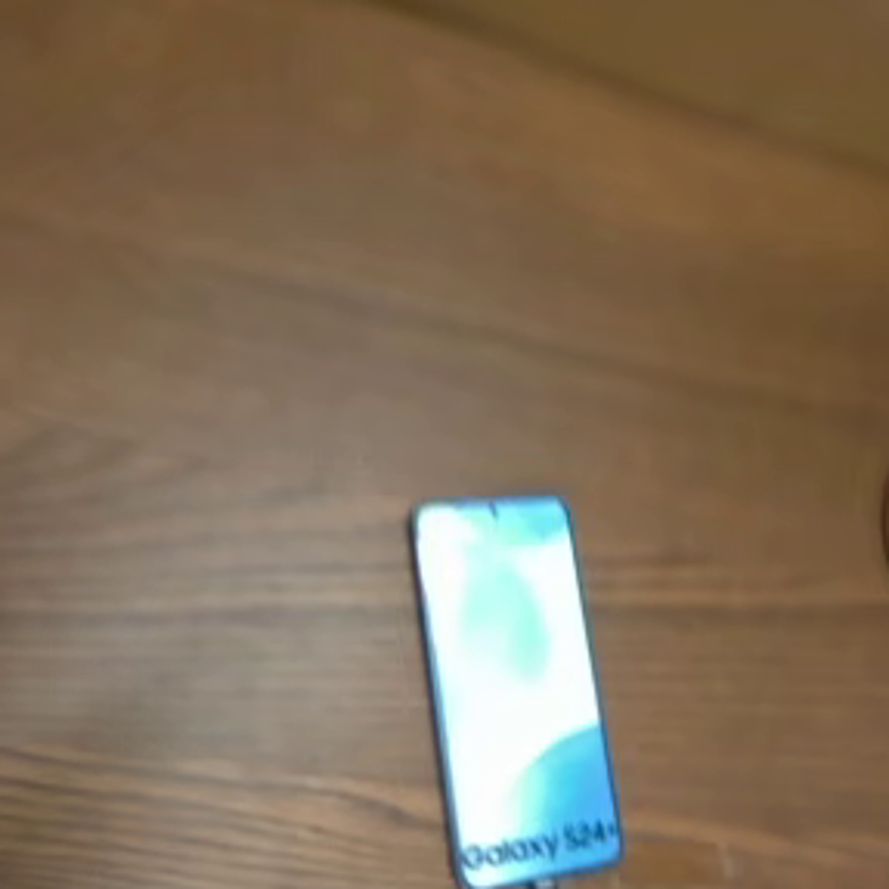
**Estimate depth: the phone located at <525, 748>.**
424 millimeters

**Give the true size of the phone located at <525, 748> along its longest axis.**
157 millimeters

